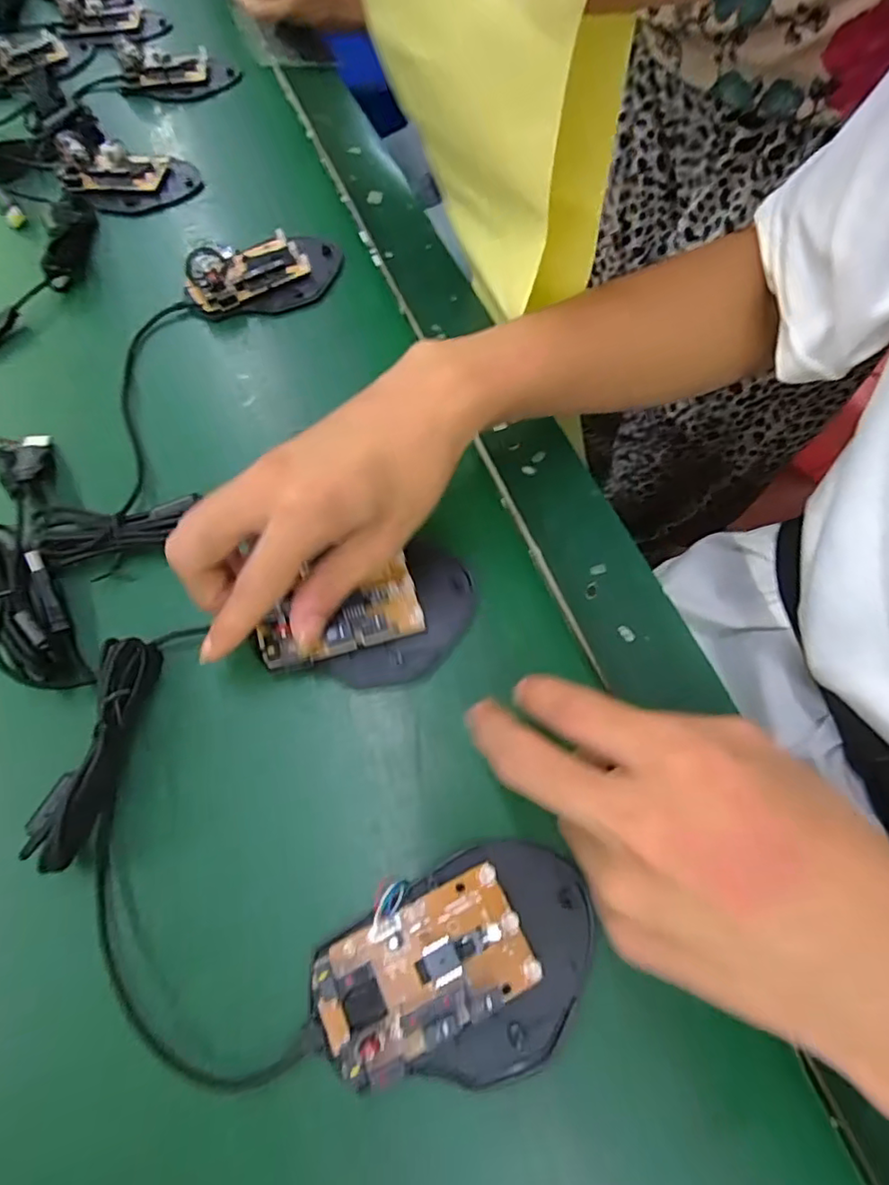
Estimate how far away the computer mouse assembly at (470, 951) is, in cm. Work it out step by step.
Edges: (310, 967), (590, 967)
True size ≈ 10.5 cm
Apparent size = 590 - 310 = 280 px
Focal length ≈ 590 px
Distance from the camera = focal length * true size / apparent size = 590 * 10.5 / 280 = 22.1 cm
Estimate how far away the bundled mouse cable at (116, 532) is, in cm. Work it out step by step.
Edges: (35, 516), (197, 501)
True size ≈ 8.6 cm
Apparent size = sqrt((197 - 35)^2 + (516 - 501)^2) = 163 px
Distance from the camera = focal length * true size / apparent size = 590 * 8.6 / 163 = 31.1 cm
